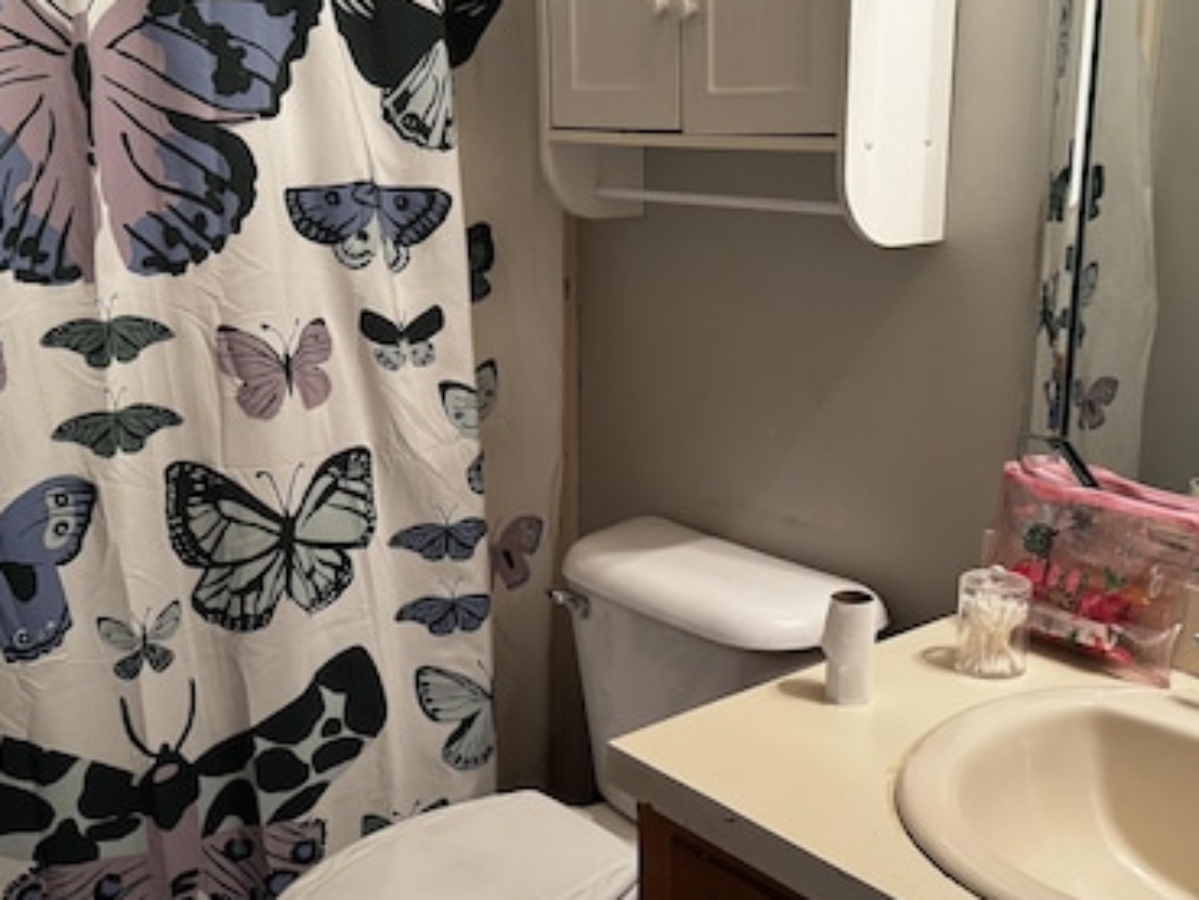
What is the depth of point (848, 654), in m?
1.34
